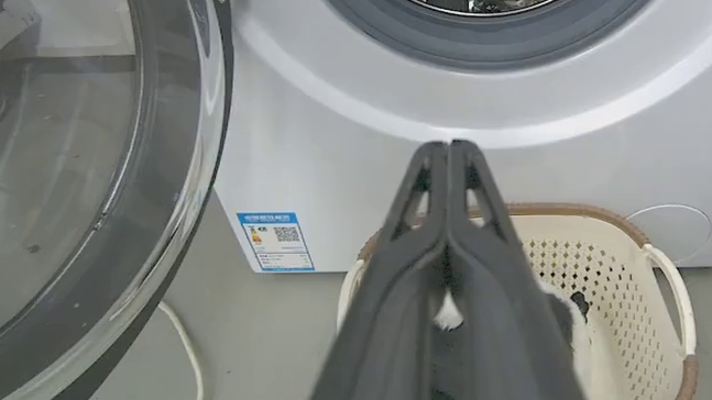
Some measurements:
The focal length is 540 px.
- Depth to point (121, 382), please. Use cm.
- 70.2 cm or so.
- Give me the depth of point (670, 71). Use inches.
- Around 17.1 in.
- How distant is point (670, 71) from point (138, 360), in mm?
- I'd say 674 mm.
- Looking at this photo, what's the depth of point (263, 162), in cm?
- That's 58.5 cm.
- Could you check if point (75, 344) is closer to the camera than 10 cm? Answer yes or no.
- no
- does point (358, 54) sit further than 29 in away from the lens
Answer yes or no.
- no
